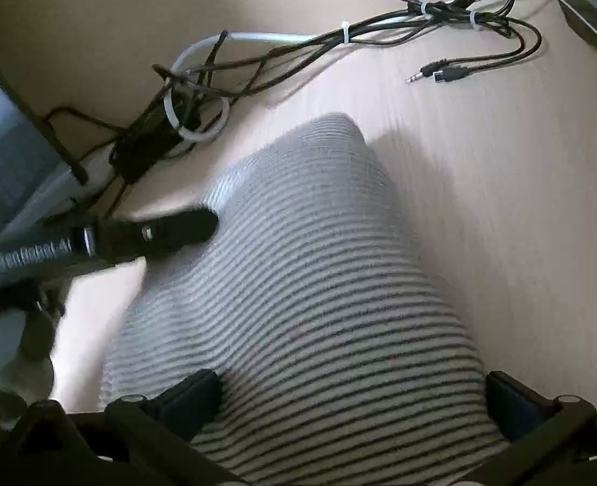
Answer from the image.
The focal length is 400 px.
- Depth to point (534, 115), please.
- about 196 mm
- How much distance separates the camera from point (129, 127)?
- about 437 mm
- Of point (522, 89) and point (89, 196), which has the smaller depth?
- point (522, 89)
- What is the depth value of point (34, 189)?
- about 269 mm
